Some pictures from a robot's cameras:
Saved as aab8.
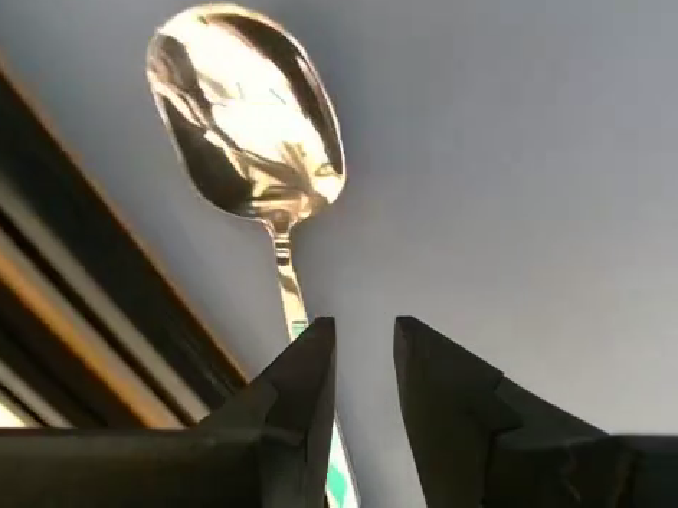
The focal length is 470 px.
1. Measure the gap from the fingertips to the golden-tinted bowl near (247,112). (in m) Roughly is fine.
Distance from the fingertips to the golden-tinted bowl near (247,112): 0.06 m.
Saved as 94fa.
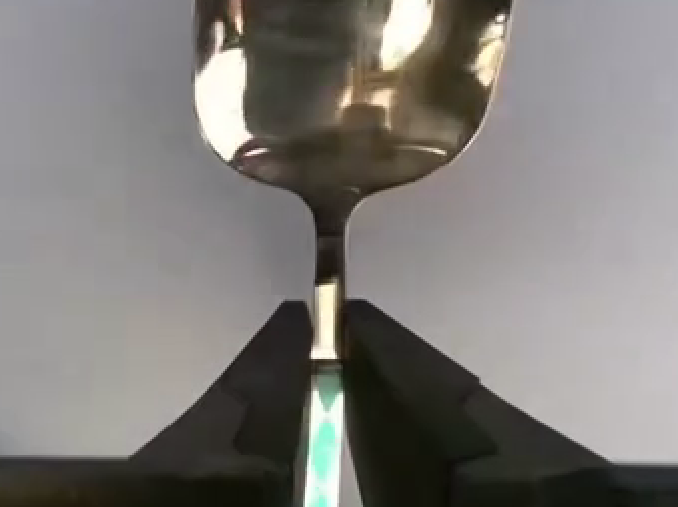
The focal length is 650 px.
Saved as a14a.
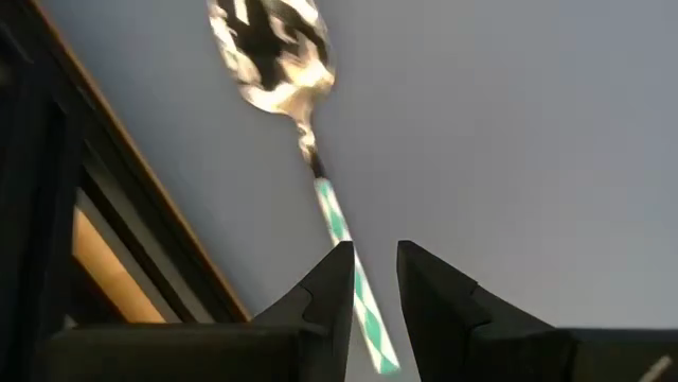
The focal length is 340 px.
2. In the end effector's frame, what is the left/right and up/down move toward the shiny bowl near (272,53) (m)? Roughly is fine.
The sideways and vertical offset from the gripper's axis to the shiny bowl near (272,53) is 0.03 m to the left and 0.06 m up.
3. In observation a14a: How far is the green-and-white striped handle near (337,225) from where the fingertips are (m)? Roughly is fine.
Straight-line range from the fingertips to the green-and-white striped handle near (337,225): 0.04 m.
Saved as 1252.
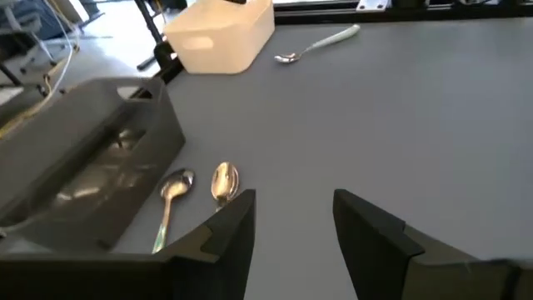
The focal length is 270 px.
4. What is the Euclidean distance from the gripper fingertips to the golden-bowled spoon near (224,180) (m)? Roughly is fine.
The distance from the fingertips to the golden-bowled spoon near (224,180) is 0.17 m.
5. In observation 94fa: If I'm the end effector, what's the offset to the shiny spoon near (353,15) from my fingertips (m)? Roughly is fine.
Expressed in the hand's own frame, the displacement to the shiny spoon near (353,15) is 0.00 m to the right, 0.05 m up and 0.00 m back.
